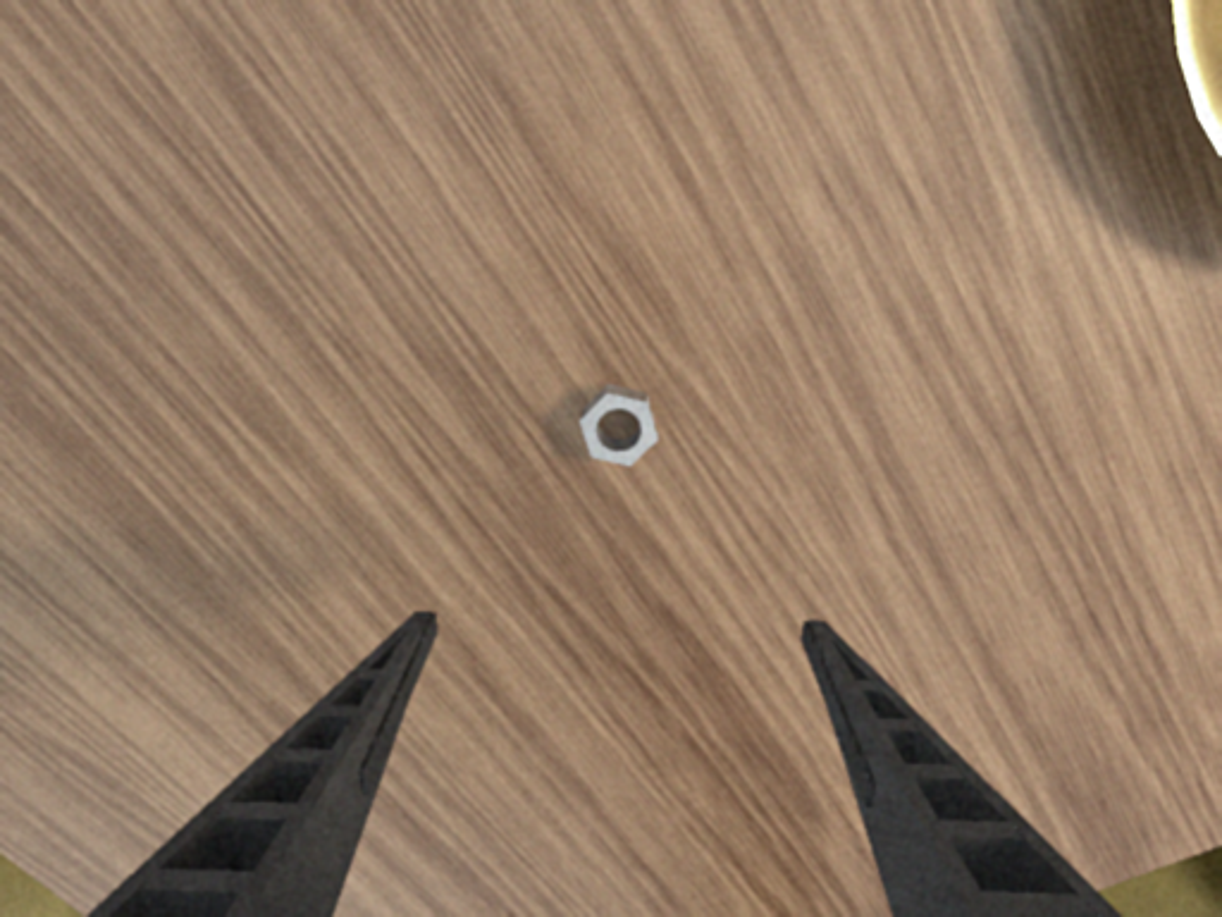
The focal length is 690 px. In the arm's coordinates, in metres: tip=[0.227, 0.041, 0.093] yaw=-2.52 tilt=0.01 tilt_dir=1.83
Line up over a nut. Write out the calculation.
Nut: pixel (609, 445)
Going straight down, the gripper lands at: (622, 461)
Error right in the picture ≈ -0.004 m
Error up in the picture ≈ 0.003 m
Picture right, in the arm's axes = (cos(yaw), sin(yaw)) = (cos(-2.52), sin(-2.52)) = (-0.813, -0.582)
Picture up, in the arm's axes = (-sin(yaw), cos(yaw)) = (0.582, -0.813)
Move = error right * picture right + error up * picture up = -0.004 * (-0.813, -0.582) + 0.003 * (0.582, -0.813) = (0.005, 0.000) m
New position = tip + move = (0.227, 0.041) + (0.005, 0.000) = (0.232, 0.041) m
Length of the move = sqrt(0.005^2 + 0.000^2) = 0.005 m
Lined up already (within 0.02 m)? 0.005 < 0.02, so yes
